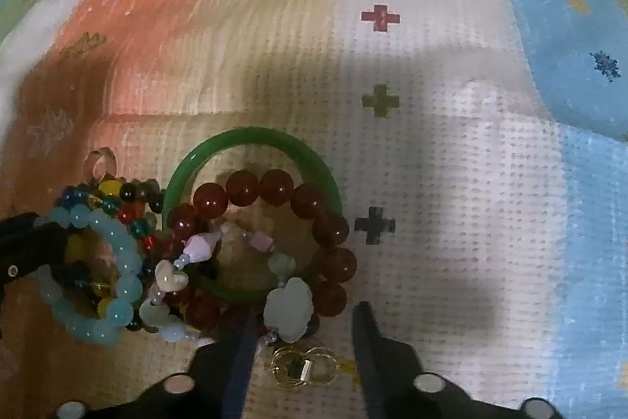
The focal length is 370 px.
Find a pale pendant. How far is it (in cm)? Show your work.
Position in the image: (291, 304)
Endpoints: (279, 337), (299, 278)
Span in pixels = sqrt((299 - 279)^2 + (337 - 278)^2) = 62 px
Actual span: about 2.2 cm
Depth = focal length * actual span / span in pixels = 370 * 2.2 / 62 = 13.1 cm
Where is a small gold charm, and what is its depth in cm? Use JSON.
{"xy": [303, 366], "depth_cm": 13.3}
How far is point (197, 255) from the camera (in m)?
0.124
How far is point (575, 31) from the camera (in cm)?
16.0
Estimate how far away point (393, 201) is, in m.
0.145
